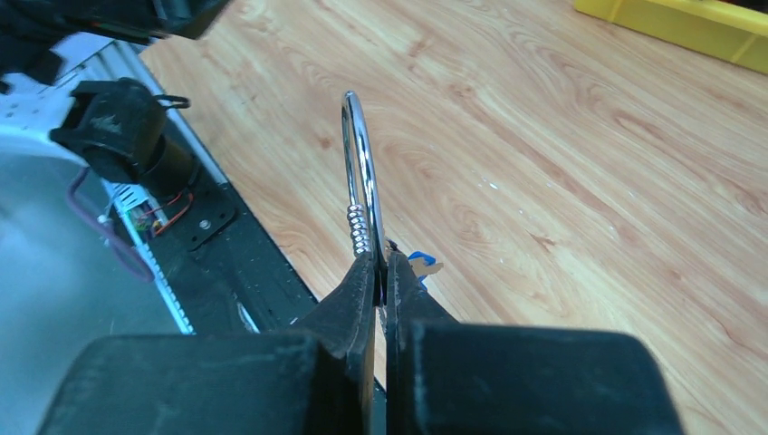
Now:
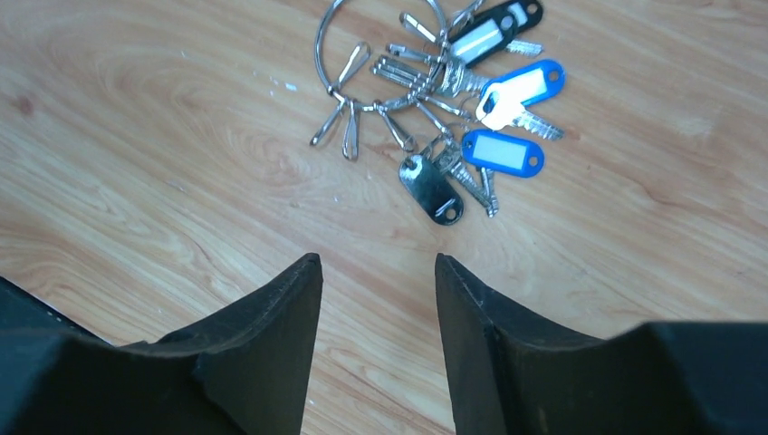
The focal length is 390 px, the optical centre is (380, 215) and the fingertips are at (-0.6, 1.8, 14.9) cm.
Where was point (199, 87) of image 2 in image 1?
[435, 167]
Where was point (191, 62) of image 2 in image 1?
[435, 152]
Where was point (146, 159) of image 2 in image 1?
[386, 195]
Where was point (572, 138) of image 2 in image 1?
[675, 277]
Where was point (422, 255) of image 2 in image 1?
[550, 315]
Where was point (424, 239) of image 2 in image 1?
[554, 306]
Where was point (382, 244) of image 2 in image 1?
[525, 299]
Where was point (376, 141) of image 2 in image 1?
[538, 235]
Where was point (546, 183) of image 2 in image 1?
[650, 299]
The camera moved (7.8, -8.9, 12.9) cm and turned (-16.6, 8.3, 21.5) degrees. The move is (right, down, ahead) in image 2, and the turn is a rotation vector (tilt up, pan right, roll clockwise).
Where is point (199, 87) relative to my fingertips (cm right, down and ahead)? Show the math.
In image 1: (435, 167)
Lens distortion: small
With the camera's turn undone = (435, 167) rotated by (16.6, -8.3, -21.5) degrees = (336, 40)
Parallax in x = 336 - 199 = 137 px
Pixels from centre = 336 - 380 = -44 px
Depth = (focal length · move right - pixels from centre · move ahead) / parallax = (390 · 7.8 - (-44) · 12.9) / 137 = (3042 - (-567.6)) / 137 = 3609.6 / 137 = 26.3 cm
Right of the camera = (x - centre x) · depth / focal length = (199 - 380) · 26.3 / 390 = -12.2 cm
Down from the camera = (y - centre y) · depth / focal length = (87 - 215) · 26.3 / 390 = -8.6 cm
Offset = (right, down, depth) - fingertips = (-12.2, -8.6, 26.3) - (-0.6, 1.8, 14.9) = (-11.6, -10.4, 11.4) cm
Would closing now pinch that exact spot? no
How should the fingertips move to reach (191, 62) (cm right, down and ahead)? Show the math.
In image 1: (435, 152)
Lens distortion: small
With the camera's turn undone = (435, 152) rotated by (16.6, -8.3, -21.5) degrees = (330, 23)
Parallax in x = 330 - 191 = 139 px
Pixels from centre = 330 - 380 = -50 px
Depth = (focal length · move right - pixels from centre · move ahead) / parallax = (390 · 7.8 - (-50) · 12.9) / 139 = (3042 - (-645)) / 139 = 3687 / 139 = 26.5 cm
Right of the camera ≈ -13.0 cm
Down from the camera ≈ -10.5 cm
Offset = (right, down, depth) - fingertips = (-13.0, -10.5, 26.5) - (-0.6, 1.8, 14.9) = (-12.4, -12.3, 11.6) cm
Would closing now pinch that exact spot? no
